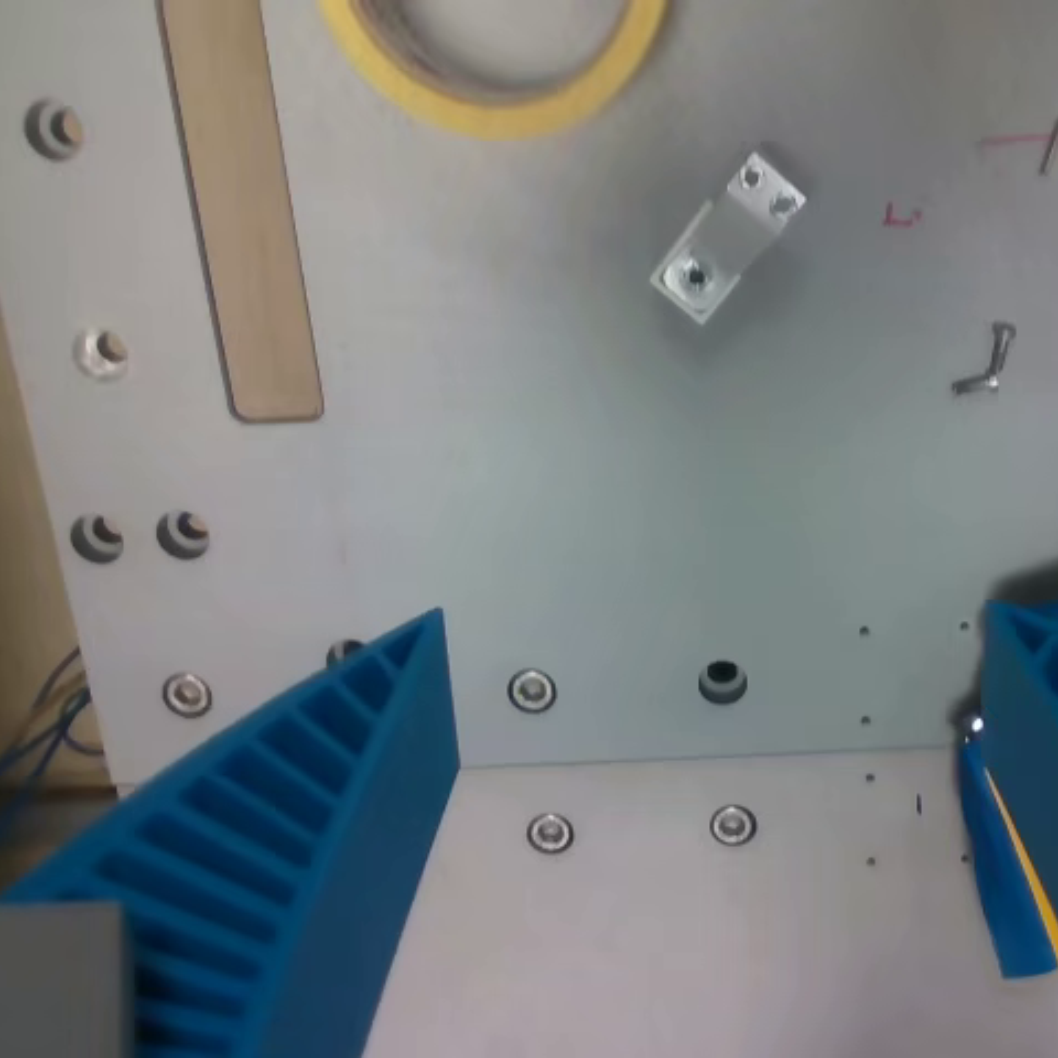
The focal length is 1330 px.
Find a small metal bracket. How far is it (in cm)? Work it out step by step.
Position in the image: (735, 225)
Edge pixels: (671, 301), (780, 174)
Apparent size = sqrt((780 - 671)**2 + (301 - 174)**2) = 167 px
Physical size ~ 5.2 cm
Depth = focal length * physical size / apparent size = 1330 * 5.2 / 167 = 41.4 cm
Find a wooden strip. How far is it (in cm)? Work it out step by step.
Position in the image: (217, 42)
Edge pixels: (197, 216), (290, 201)
Apparent size = sqrt((290 - 197)**2 + (216 - 201)**2) = 94 px
Physical size ~ 3.1 cm
Depth = focal length * physical size / apparent size = 1330 * 3.1 / 94 = 43.9 cm
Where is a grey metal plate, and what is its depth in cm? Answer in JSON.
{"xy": [633, 497], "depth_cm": 46.1}
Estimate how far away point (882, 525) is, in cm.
46.4
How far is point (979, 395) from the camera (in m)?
0.448
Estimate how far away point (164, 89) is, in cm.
41.3
